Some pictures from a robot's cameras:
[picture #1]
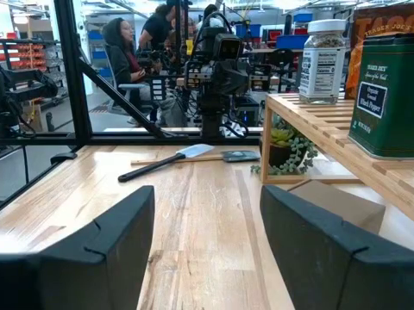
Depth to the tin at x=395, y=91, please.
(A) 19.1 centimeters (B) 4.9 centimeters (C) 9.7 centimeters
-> A
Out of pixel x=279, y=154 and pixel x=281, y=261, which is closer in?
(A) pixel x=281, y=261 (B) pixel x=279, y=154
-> A
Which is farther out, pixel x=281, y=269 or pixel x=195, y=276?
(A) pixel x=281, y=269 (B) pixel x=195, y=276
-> B
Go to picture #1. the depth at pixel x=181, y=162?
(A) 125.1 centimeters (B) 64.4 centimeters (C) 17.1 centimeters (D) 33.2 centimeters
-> B
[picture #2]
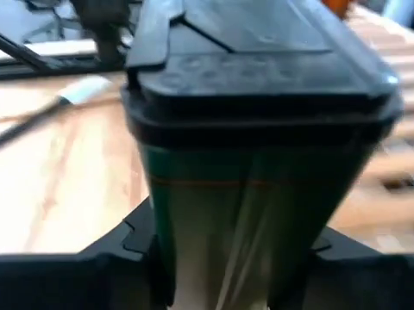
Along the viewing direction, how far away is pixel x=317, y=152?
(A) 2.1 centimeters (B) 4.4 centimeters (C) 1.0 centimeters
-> B
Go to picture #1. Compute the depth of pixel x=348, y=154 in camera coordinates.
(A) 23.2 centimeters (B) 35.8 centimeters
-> A
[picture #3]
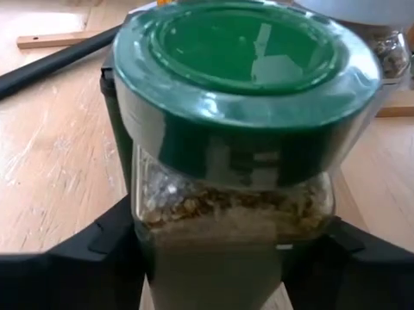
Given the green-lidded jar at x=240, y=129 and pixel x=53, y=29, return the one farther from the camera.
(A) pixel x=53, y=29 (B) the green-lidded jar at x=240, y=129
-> A
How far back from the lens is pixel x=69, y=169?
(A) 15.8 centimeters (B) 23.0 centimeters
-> A
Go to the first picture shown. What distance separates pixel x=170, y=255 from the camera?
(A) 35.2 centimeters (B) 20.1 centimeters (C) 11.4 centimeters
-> A
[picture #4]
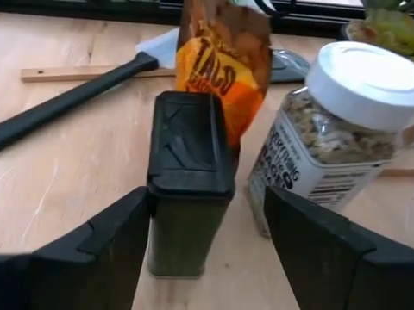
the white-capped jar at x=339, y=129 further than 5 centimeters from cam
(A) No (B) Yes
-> B
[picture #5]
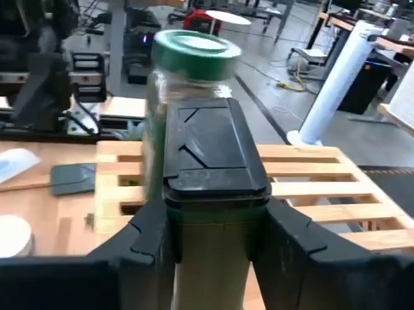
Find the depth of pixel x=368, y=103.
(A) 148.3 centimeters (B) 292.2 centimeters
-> B
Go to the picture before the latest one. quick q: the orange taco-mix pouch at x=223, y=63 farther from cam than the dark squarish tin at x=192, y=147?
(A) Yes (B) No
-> A
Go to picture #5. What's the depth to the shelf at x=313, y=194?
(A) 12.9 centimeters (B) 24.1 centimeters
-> B
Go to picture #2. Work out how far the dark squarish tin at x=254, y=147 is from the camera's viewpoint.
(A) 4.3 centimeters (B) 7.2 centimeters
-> A
